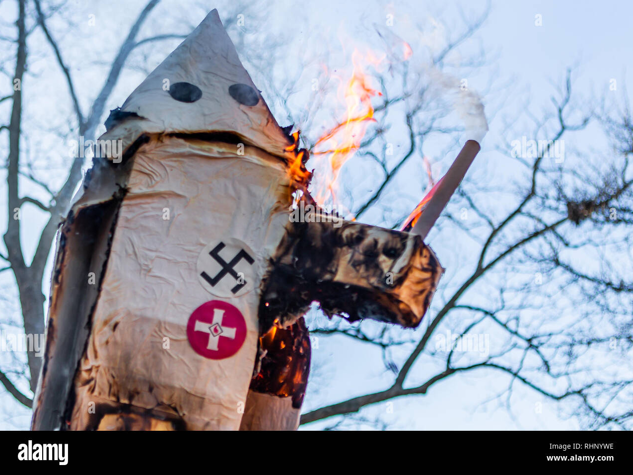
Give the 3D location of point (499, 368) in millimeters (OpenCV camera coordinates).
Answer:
(2107, 1504, 8885)

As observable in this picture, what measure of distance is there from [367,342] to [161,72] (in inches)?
212

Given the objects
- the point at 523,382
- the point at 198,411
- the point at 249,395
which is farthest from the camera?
the point at 523,382

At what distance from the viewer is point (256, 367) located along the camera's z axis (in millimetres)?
4121

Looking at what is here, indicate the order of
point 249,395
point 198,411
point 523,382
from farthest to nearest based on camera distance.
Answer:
point 523,382 > point 249,395 > point 198,411

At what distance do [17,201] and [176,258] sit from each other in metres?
5.38

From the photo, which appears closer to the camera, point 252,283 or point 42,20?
point 252,283

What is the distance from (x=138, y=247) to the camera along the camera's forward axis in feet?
13.3

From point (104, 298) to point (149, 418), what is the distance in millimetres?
646

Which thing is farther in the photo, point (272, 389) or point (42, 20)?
point (42, 20)

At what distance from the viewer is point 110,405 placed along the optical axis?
12.5ft

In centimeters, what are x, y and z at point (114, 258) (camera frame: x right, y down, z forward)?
(-105, 11, 401)

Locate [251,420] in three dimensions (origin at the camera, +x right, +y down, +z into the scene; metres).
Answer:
(-0.40, 1.13, 4.75)

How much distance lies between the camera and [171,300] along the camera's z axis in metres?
3.99

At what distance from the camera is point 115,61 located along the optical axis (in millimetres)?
9146

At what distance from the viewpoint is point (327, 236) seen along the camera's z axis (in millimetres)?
4184

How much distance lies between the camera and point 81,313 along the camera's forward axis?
13.4ft

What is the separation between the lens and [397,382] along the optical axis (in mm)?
8860

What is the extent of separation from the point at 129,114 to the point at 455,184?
1855mm

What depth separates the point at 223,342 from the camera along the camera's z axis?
13.0ft

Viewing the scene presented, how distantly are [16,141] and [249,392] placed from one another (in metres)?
5.44

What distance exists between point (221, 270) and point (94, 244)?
744mm

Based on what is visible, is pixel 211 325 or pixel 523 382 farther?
pixel 523 382
